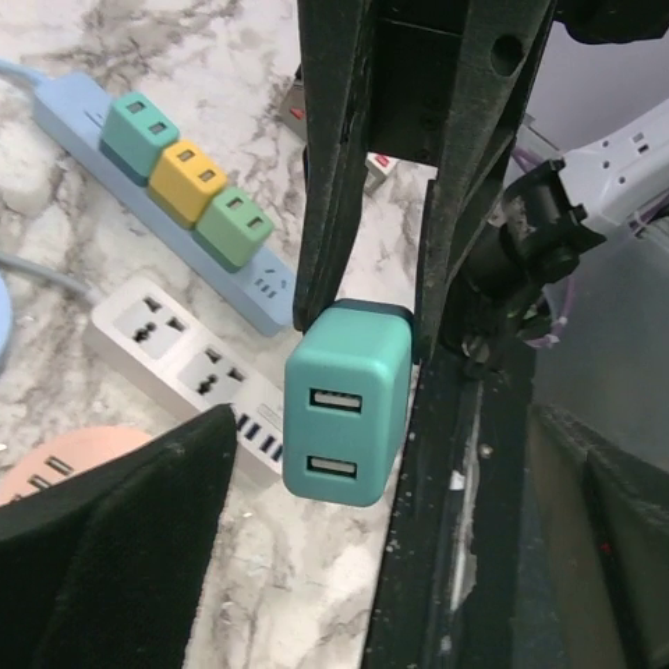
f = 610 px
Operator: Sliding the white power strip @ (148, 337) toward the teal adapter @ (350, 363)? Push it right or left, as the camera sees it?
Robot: right
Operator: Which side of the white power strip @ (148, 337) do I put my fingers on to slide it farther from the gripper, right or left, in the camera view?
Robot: right
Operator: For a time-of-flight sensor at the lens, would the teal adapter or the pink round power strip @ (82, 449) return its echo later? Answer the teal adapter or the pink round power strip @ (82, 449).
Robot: the pink round power strip
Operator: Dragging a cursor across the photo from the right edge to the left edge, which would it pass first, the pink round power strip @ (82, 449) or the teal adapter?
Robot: the teal adapter
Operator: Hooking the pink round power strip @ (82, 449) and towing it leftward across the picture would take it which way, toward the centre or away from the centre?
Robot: away from the centre
